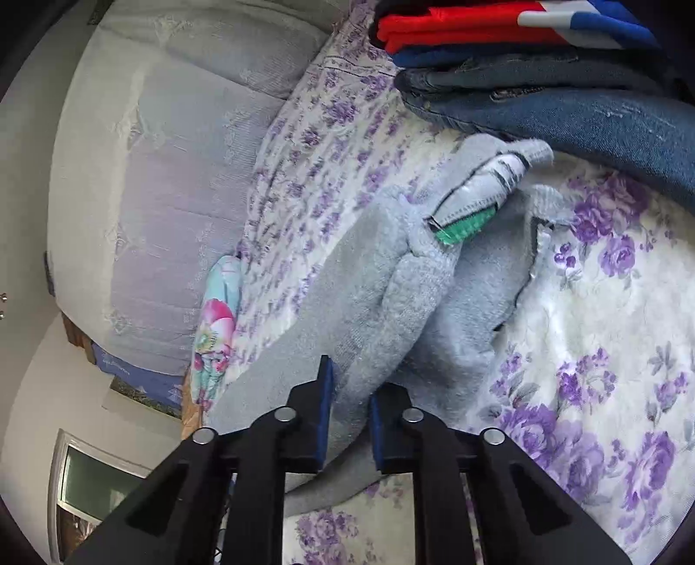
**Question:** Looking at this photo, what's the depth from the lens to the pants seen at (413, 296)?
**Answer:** Approx. 8.4 cm.

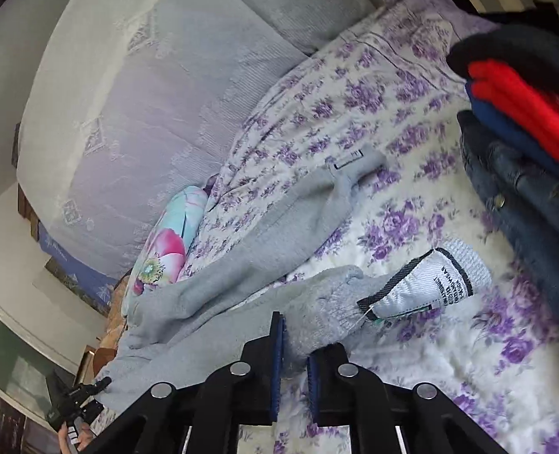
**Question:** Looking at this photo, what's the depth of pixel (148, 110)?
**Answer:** Approx. 73.1 cm.

